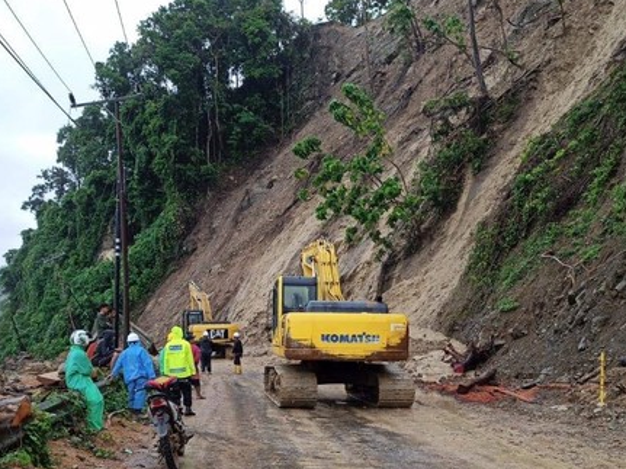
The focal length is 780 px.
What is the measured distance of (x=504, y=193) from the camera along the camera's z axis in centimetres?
2410

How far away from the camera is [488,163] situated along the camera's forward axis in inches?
1080

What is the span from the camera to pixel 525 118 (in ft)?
91.8

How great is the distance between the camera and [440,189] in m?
28.3

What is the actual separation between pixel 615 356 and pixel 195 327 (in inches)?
853

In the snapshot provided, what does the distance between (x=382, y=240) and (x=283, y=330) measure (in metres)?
14.7

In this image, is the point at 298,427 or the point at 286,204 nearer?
the point at 298,427

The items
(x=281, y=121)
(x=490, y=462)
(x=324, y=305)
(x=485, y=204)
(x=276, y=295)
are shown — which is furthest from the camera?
(x=281, y=121)

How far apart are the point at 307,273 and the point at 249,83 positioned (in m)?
33.9

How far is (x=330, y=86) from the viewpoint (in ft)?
174

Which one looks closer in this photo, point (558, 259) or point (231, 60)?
point (558, 259)

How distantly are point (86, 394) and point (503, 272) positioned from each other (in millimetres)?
13286

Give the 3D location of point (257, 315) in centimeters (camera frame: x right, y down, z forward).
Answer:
(-259, 380, 3661)

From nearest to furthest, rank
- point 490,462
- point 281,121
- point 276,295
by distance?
point 490,462 → point 276,295 → point 281,121

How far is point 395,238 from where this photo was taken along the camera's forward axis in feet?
101

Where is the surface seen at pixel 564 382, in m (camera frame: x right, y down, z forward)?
(4.49, 2.65, 14.14)

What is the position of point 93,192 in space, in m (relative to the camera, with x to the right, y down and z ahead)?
(-16.28, -3.13, 57.77)

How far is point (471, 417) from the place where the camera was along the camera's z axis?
517 inches

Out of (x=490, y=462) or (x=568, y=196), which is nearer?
(x=490, y=462)

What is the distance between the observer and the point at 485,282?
70.5 ft

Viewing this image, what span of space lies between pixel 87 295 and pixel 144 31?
17.9 m

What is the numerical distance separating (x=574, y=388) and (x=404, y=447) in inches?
191

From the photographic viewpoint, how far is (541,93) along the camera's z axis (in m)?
28.6
